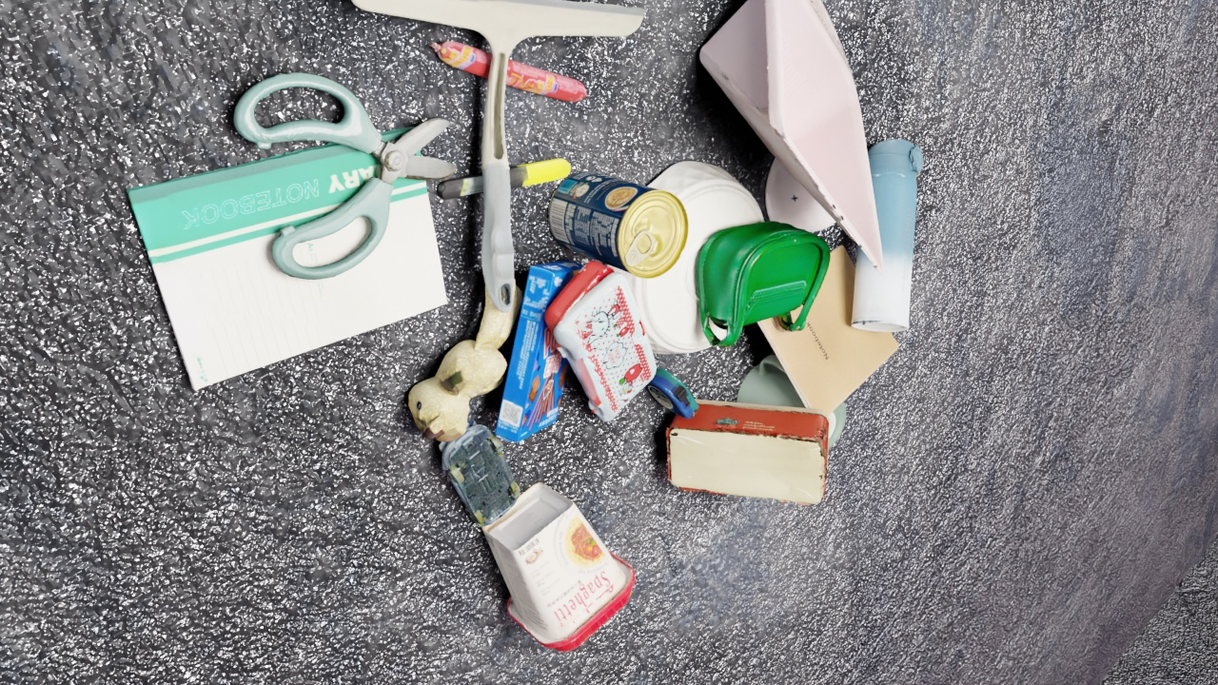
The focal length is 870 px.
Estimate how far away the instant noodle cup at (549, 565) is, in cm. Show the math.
Edge pixels: (502, 514), (602, 625)
True span ~ 14.6 cm
Apparent span = sqrt((602 - 502)**2 + (625 - 514)**2) = 149 px
Depth = focal length * true span / apparent span = 870 * 14.6 / 149 = 85.2 cm
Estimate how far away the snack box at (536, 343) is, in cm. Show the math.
Edge pixels: (559, 261), (523, 439)
True span ~ 16.5 cm
Apparent span = sqrt((559 - 523)**2 + (439 - 261)**2) = 182 px
Depth = focal length * true span / apparent span = 870 * 16.5 / 182 = 78.9 cm
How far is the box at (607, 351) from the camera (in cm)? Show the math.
Edge pixels: (574, 275), (635, 397)
True span ~ 12.6 cm
Apparent span = sqrt((635 - 574)**2 + (397 - 275)**2) = 136 px
Depth = focal length * true span / apparent span = 870 * 12.6 / 136 = 80.6 cm
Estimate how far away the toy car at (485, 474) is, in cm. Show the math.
Edge pixels: (454, 439), (501, 516)
True span ~ 8.4 cm
Apparent span = sqrt((501 - 454)**2 + (516 - 439)**2) = 90 px
Depth = focal length * true span / apparent span = 870 * 8.4 / 90 = 81.2 cm
